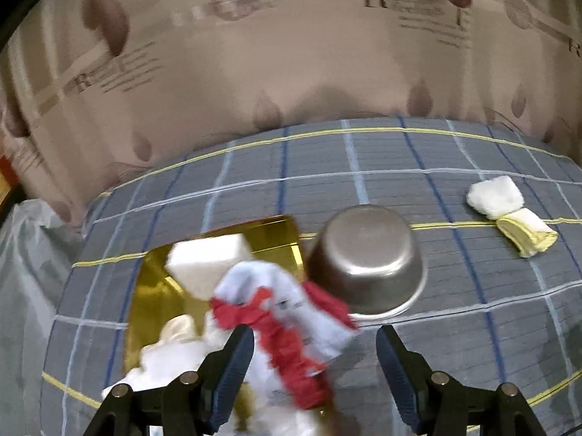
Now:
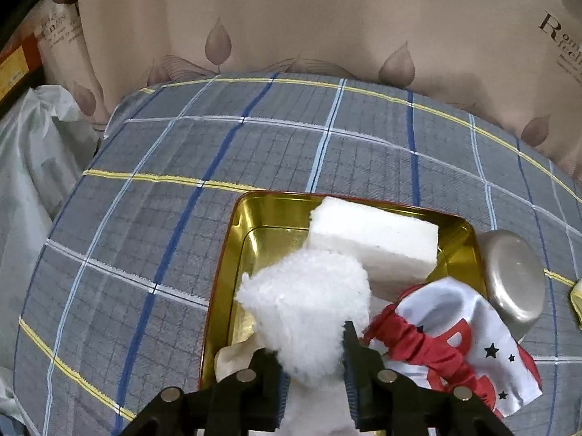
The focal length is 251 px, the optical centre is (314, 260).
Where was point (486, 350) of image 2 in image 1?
[280, 304]
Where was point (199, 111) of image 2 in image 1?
[138, 204]
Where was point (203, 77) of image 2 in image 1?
[139, 174]
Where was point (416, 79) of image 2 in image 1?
[285, 115]
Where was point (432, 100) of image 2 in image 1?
[307, 125]
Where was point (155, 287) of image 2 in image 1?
[120, 325]
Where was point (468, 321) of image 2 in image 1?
[267, 286]
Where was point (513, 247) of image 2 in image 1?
[356, 217]
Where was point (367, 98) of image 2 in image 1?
[250, 150]
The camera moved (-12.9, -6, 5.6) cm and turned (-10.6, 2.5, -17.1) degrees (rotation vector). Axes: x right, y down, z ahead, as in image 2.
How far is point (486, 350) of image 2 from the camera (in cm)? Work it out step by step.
In image 1: (280, 304)
Lens distortion: too large to triangulate
Depth ≈ 11.1 cm
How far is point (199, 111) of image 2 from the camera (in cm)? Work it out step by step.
In image 1: (138, 204)
Lens distortion: too large to triangulate
Depth ≈ 26.9 cm
